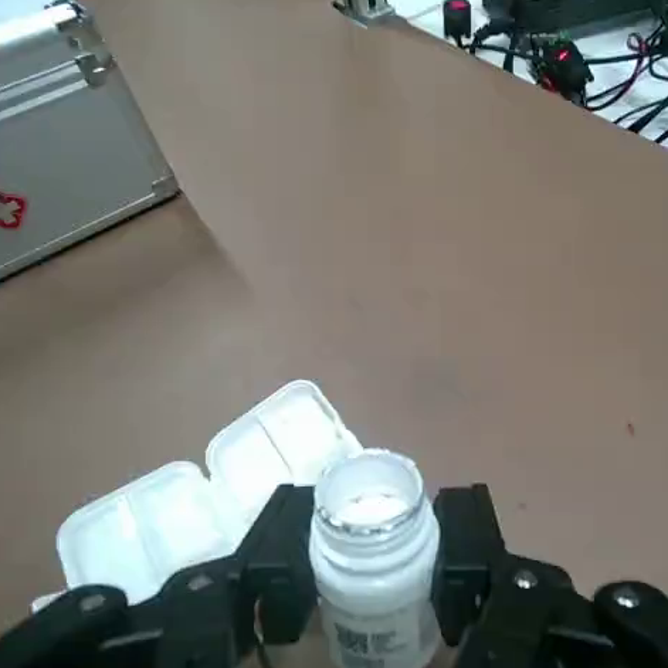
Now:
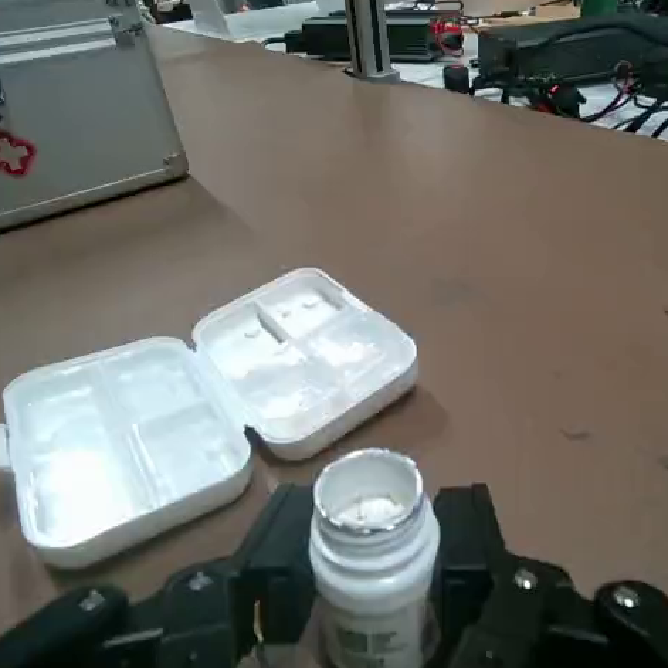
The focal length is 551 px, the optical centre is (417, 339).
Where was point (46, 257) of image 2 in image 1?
[57, 315]
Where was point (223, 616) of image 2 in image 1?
on the gripper
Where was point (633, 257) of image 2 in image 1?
[610, 344]
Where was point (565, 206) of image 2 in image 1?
[553, 260]
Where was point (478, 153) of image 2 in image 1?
[473, 165]
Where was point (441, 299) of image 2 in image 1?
[426, 398]
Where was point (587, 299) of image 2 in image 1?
[560, 405]
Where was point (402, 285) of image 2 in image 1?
[391, 376]
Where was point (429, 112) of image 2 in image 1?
[425, 86]
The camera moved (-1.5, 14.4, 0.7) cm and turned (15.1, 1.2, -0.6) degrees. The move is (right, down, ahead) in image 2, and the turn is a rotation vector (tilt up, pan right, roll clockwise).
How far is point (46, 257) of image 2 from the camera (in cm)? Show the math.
In image 1: (57, 315)
Lens distortion: small
Corrected for the turn = (57, 315) rotated by (-15.1, -1.2, 0.6) degrees = (31, 459)
Parallax in y = 459 - 257 = 202 px
Pixels from centre = 459 - 339 = 120 px
Depth = (focal length × move down - pixels from centre × move ahead) / parallax = (551 × 14.4 - 120 × 0.7) / 202 = (7934.4 - 84) / 202 = 7850.4 / 202 = 38.9 cm
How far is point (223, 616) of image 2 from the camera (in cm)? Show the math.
In image 1: it moves with the camera, so can't triangulate
Depth ≈ 9.2 cm
